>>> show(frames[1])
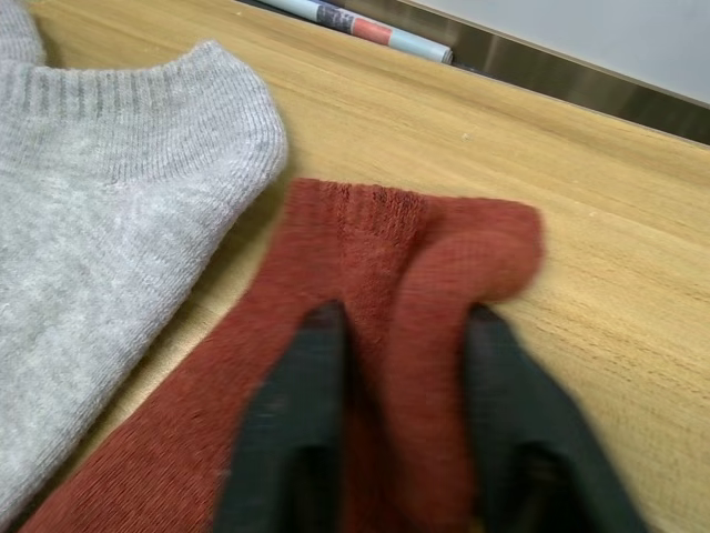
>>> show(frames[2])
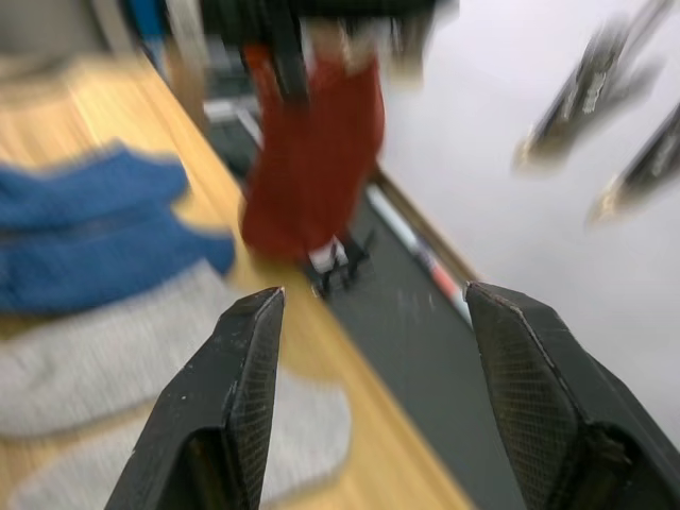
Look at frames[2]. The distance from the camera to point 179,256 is 34 centimeters.
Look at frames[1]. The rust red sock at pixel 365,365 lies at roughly 9 centimeters from the camera.
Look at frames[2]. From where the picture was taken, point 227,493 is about 6 centimeters away.
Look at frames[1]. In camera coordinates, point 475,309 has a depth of 9 centimeters.
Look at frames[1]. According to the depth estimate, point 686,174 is 13 centimeters from the camera.
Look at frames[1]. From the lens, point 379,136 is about 14 centimeters away.
